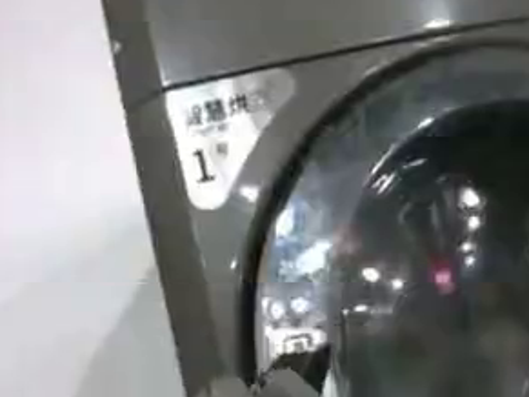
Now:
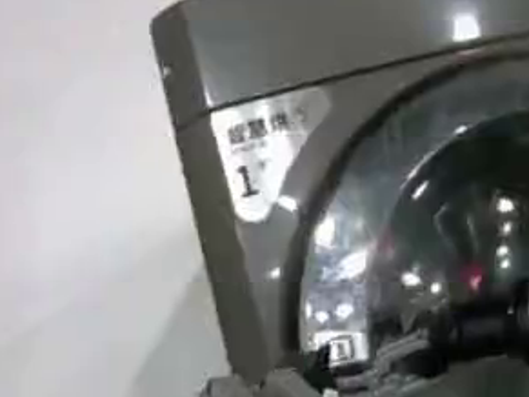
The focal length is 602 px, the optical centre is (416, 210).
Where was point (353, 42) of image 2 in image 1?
[320, 24]
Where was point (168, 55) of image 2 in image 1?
[120, 29]
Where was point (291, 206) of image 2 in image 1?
[250, 194]
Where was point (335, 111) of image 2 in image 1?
[299, 96]
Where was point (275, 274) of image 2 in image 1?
[230, 267]
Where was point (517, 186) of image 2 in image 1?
[485, 180]
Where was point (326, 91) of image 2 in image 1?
[291, 74]
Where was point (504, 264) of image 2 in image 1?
[469, 262]
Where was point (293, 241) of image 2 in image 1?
[251, 231]
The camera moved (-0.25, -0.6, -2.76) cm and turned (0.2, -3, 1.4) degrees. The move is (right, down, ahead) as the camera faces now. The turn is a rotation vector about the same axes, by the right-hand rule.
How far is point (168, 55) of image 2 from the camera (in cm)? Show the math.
In image 1: (120, 29)
Lens distortion: small
Corrected for the turn = (120, 29) rotated by (-0.2, 3, -1.4) degrees = (154, 42)
Disparity in x = 154 - 168 = -14 px
Pixels from centre = 154 - 416 = -262 px
Depth = (focal length * move right - pixels from centre * move ahead) / disparity = (602 * (-0.25) - (-262) * (-2.76)) / (-14) = (-150.5 - 723.12) / (-14) = -873.62 / (-14) = 62.4 cm
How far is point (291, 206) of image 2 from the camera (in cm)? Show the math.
In image 1: (250, 194)
Lens distortion: small
Corrected for the turn = (250, 194) rotated by (-0.2, 3, -1.4) degrees = (283, 200)
Disparity in x = 283 - 291 = -8 px, too small to triangulate
Depth by eye ≈ 58.8 cm
